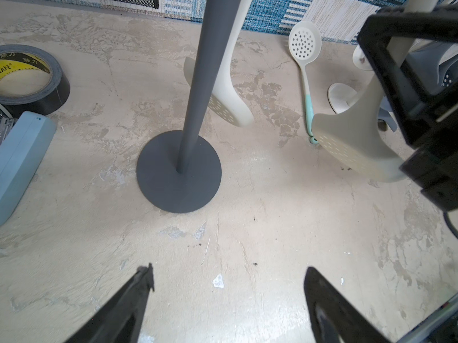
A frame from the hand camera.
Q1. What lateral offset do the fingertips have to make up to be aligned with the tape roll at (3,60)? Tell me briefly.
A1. Roughly 32.6 centimeters left.

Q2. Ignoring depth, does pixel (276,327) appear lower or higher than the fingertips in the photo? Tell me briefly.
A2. In the photo, pixel (276,327) appears lower than the fingertips.

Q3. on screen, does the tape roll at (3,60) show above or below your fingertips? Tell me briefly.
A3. In the photo, the tape roll at (3,60) is above the fingertips.

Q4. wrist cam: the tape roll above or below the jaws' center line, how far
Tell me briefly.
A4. 9.2 centimeters up in the wrist view.

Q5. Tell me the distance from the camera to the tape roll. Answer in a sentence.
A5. The camera is 27.8 centimeters from the tape roll.

